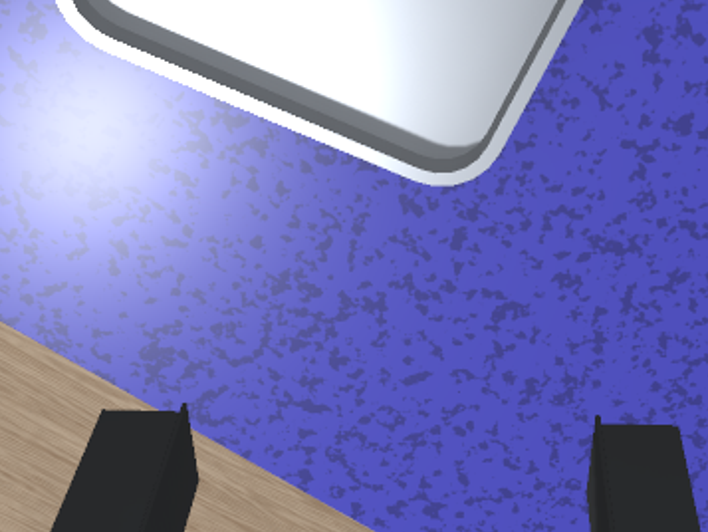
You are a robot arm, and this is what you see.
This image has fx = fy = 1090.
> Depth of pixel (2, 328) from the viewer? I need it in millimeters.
1623 millimeters
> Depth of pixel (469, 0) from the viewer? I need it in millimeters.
364 millimeters
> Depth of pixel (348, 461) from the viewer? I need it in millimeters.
479 millimeters
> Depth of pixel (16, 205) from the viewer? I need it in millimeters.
425 millimeters
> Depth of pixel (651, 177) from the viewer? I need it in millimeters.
395 millimeters
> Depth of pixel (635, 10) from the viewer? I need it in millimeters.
363 millimeters
